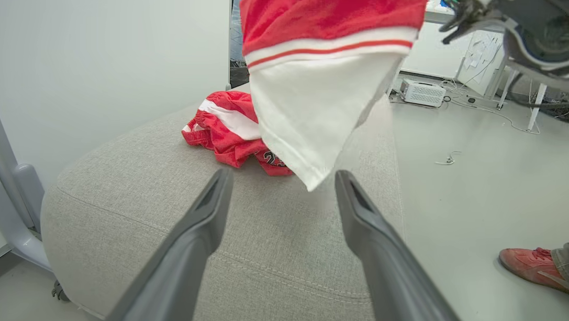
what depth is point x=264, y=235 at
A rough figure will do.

293 mm

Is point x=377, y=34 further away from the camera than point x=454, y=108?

No

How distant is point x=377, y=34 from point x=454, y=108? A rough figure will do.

2724 mm

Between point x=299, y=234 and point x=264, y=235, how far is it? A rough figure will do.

40 mm

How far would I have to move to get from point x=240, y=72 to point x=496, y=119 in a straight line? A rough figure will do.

2171 mm

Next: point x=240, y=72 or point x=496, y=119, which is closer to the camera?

Point x=240, y=72

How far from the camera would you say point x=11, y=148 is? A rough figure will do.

487 mm

